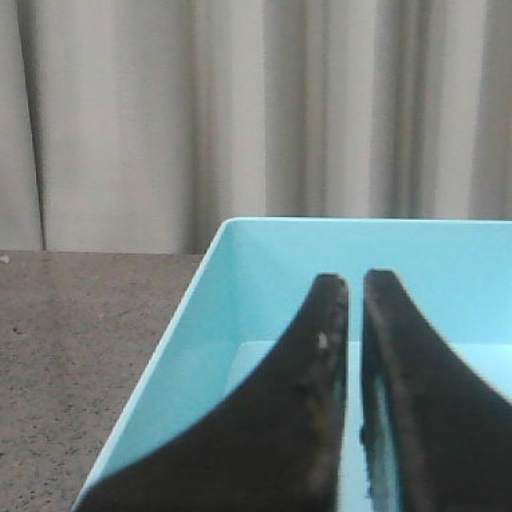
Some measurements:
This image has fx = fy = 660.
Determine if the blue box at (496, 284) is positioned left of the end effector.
no

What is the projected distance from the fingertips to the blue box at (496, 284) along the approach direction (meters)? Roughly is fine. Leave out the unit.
0.34

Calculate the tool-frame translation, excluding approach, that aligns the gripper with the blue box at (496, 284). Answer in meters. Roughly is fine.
right: 0.11, down: 0.19

